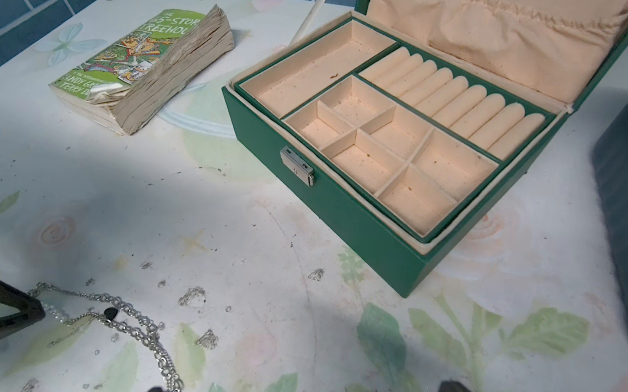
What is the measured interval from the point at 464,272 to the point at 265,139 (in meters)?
0.20

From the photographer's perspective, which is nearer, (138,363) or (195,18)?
(138,363)

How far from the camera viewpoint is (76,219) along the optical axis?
27.7cm

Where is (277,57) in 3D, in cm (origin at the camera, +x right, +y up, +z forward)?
(-3.8, 12.8, 30.8)

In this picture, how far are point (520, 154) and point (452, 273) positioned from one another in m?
0.09

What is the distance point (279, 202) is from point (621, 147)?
28.3 centimetres

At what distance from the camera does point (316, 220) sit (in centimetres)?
26.7

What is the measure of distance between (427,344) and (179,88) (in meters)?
0.39

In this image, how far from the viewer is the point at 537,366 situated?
0.20 meters

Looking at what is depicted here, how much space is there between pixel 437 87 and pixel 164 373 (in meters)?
0.32

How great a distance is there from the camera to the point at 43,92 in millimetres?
405

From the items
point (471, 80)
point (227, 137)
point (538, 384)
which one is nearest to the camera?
point (538, 384)

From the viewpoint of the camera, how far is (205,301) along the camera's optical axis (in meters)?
0.23

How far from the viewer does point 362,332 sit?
209 mm

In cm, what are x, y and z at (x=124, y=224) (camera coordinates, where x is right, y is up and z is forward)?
(-18.5, -2.7, 27.1)

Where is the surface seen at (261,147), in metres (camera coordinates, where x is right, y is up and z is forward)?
(-0.052, 0.042, 0.289)

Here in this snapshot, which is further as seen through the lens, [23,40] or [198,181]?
[23,40]

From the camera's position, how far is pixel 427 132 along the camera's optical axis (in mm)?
242

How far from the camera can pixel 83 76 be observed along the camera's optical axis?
36.2 centimetres

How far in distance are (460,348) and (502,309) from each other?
45mm

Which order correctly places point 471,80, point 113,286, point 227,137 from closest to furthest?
1. point 113,286
2. point 471,80
3. point 227,137

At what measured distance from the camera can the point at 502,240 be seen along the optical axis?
0.824 ft
